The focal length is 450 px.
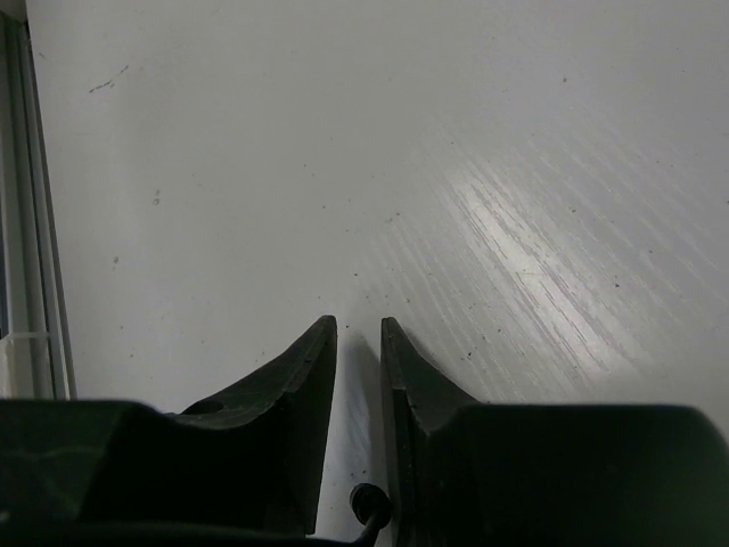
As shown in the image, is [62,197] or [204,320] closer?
[204,320]

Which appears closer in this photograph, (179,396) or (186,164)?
(179,396)

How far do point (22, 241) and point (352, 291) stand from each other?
27.3 cm

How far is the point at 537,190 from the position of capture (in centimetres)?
14.0

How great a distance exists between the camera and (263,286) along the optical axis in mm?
182

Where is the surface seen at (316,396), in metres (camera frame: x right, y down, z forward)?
(-0.012, 0.026, 0.091)

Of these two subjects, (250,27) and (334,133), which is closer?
(334,133)

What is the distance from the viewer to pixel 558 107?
0.473 ft

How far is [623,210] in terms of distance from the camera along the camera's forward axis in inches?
4.99

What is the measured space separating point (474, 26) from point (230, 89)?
5.03 inches

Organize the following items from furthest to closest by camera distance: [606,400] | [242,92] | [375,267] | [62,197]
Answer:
[62,197], [242,92], [375,267], [606,400]

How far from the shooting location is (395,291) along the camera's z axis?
0.505 feet

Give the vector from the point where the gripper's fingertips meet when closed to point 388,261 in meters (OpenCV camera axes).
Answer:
(0.011, -0.022, 0.009)

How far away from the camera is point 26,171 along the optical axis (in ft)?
1.07

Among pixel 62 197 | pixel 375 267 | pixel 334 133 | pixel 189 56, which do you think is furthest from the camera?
pixel 62 197

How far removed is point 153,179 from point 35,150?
169mm

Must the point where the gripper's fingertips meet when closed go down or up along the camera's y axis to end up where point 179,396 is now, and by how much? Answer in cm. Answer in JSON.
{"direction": "down", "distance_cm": 3.4}

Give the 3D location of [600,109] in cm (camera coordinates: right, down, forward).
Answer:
(7.0, -5.0, 13.8)

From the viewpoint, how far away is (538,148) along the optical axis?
0.472 ft

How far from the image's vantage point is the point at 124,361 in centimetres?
21.1

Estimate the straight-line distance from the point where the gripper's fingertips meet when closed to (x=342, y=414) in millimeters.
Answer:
30

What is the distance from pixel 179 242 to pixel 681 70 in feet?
0.68

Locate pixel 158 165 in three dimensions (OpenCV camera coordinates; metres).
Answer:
(-0.117, -0.057, 0.241)

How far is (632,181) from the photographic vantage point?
12.8cm

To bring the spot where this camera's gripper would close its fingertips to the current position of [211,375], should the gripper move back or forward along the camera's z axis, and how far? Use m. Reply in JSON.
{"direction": "forward", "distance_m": 0.034}

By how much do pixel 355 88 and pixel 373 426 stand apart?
13.5cm

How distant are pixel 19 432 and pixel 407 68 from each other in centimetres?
17.7
